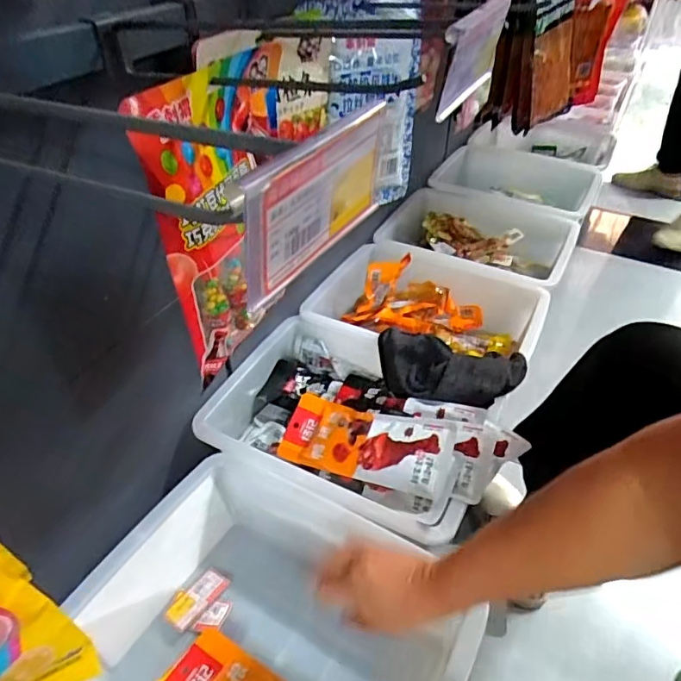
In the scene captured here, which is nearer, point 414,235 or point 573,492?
point 573,492

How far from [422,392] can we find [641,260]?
1.01 m

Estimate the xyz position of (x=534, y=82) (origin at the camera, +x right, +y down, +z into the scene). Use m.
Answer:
(0.350, -0.467, 0.937)

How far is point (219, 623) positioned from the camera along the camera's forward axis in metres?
0.58

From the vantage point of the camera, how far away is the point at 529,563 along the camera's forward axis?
0.36m

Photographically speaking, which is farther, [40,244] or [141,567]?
[141,567]

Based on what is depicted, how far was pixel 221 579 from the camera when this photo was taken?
61.8 cm

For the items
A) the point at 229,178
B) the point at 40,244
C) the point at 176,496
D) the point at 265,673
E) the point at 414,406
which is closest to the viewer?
the point at 229,178

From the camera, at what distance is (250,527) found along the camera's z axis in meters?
0.66

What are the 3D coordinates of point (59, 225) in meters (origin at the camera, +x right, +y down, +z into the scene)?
(-0.246, -0.101, 0.453)

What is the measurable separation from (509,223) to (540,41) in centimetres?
34.7

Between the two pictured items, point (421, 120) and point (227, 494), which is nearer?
point (227, 494)

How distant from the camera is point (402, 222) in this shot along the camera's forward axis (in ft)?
3.90

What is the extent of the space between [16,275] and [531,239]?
3.103 ft

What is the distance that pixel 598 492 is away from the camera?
33.4 centimetres

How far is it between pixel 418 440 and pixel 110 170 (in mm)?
427

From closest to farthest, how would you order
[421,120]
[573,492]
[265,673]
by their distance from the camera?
[573,492] < [265,673] < [421,120]

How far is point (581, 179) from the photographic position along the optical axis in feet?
4.25

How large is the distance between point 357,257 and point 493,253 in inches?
12.25

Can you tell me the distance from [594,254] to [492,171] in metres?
0.37

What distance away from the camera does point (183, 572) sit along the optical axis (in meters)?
0.65

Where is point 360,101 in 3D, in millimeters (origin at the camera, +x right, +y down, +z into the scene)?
(26, -309, 668)

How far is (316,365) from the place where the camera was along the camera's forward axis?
0.84 meters
